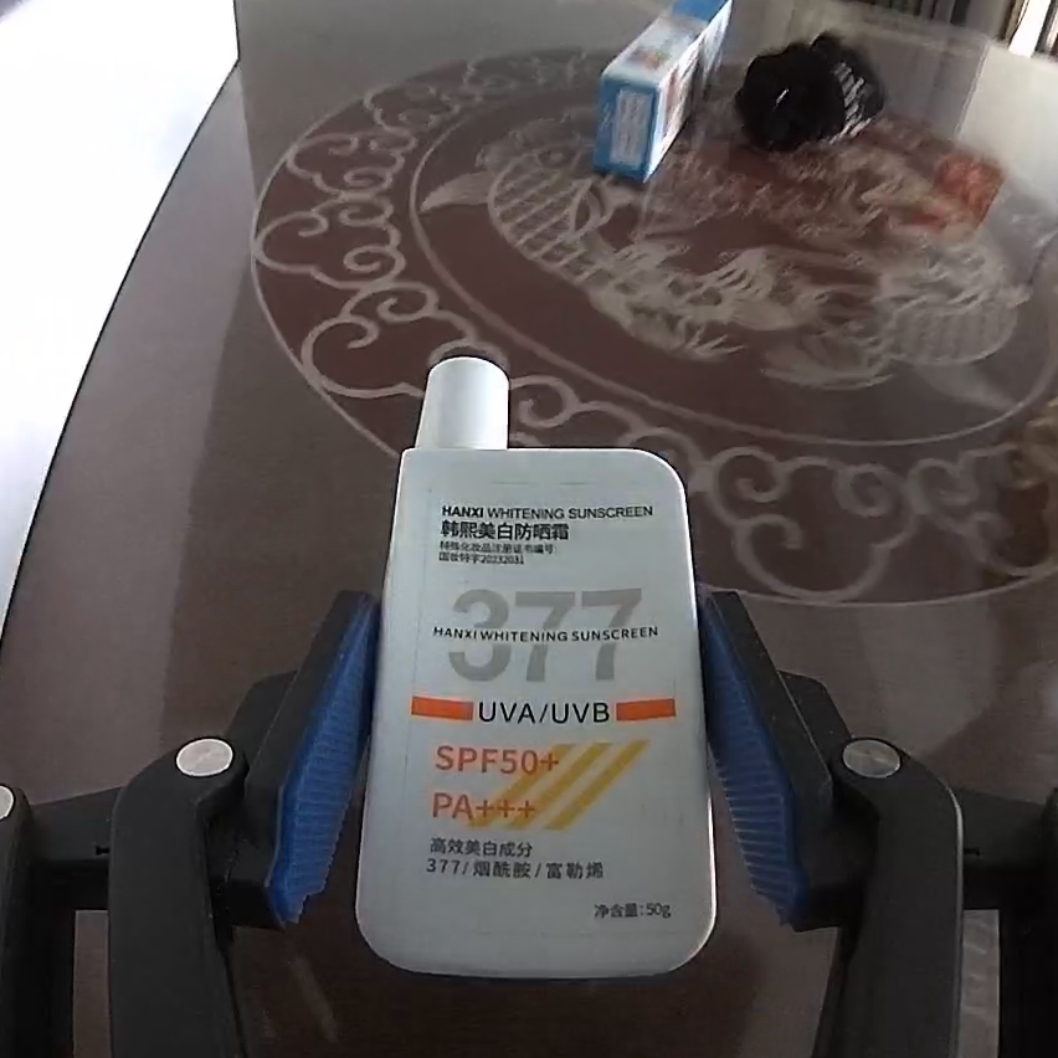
Prompt: For a 89 mm opening, is the white bottle narrow enough? Yes or no?
Response: yes

Prompt: how far between the blue-white box at (648, 91) and the white bottle at (538, 836)
Use millimeters. Leave out the unit.
Response: 233

Prompt: Which one is less deep in the scene, the blue-white box or the white bottle?
Response: white bottle

